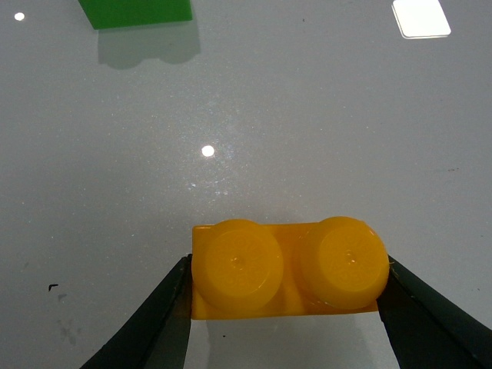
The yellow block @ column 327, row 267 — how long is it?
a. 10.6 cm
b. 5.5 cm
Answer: b
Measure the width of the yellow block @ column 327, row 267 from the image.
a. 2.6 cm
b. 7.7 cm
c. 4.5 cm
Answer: a
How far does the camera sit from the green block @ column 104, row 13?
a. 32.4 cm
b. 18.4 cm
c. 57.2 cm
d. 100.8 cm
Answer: b
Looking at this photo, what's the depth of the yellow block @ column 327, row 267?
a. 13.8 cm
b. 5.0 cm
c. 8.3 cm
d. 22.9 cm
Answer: c
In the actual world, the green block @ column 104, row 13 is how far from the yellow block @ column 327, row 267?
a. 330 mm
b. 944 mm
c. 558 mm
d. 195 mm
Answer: d
